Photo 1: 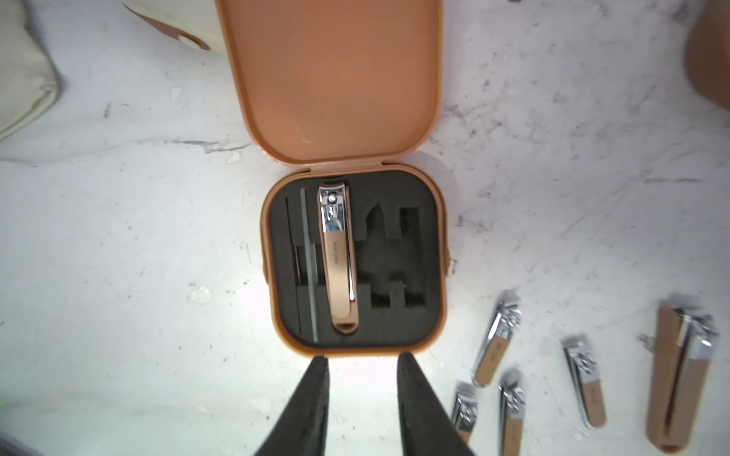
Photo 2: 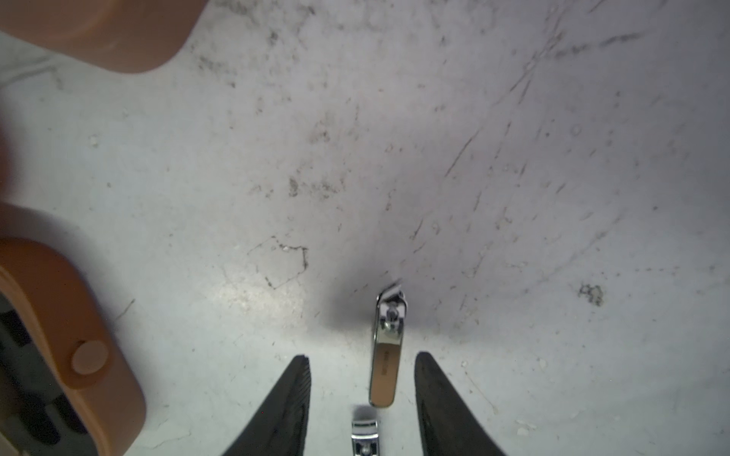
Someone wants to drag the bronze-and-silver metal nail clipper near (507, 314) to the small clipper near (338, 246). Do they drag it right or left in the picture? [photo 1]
Left
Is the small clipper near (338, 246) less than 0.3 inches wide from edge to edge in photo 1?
No
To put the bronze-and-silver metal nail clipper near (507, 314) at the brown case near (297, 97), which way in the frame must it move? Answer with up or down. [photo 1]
Up
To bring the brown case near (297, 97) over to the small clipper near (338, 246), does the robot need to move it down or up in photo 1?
Down
